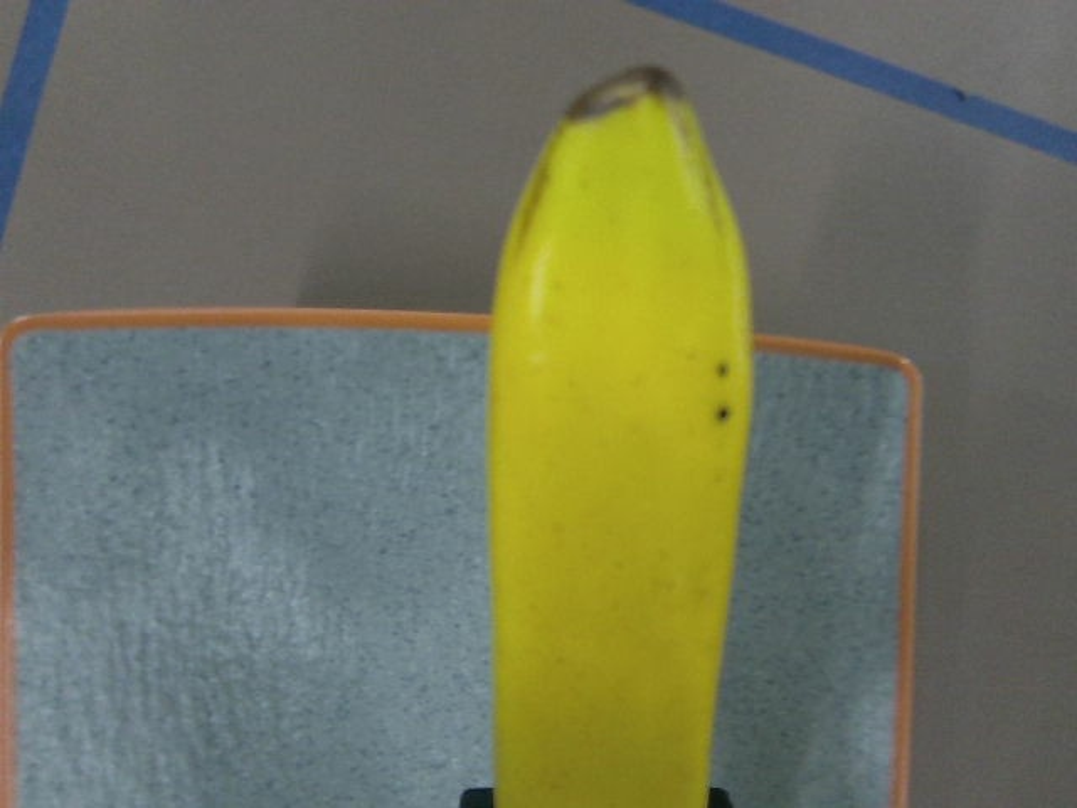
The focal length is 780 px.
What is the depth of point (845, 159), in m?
0.236
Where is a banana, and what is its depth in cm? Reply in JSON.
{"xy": [623, 327], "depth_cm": 10.7}
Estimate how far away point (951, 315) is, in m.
0.240
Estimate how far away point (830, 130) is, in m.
0.235
